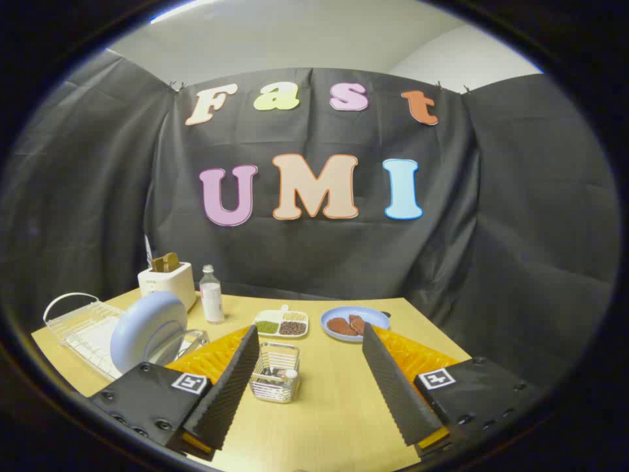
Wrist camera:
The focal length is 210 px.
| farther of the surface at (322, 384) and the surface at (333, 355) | surface at (333, 355) |
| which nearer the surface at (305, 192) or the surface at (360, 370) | surface at (360, 370) |
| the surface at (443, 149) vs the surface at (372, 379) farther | surface at (443, 149) |
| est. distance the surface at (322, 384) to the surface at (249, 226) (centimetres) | 78.1 |
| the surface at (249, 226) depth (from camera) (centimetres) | 92.7 |
